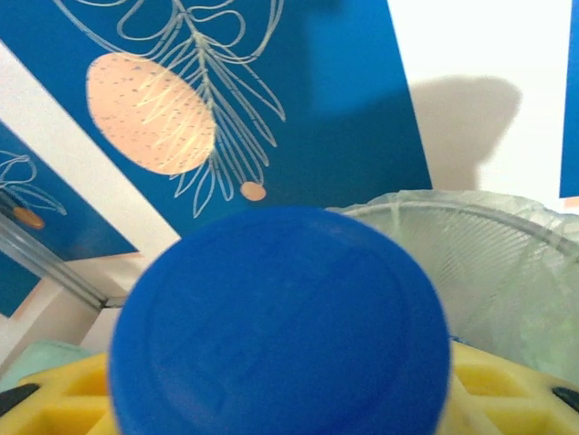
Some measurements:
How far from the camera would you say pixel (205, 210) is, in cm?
55.0 cm

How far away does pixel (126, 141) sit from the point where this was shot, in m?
0.480 m

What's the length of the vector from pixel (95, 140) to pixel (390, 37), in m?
0.403 m

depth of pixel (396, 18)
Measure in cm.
30.0 cm

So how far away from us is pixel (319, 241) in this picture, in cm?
6.7 cm

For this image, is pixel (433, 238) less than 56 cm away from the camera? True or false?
true

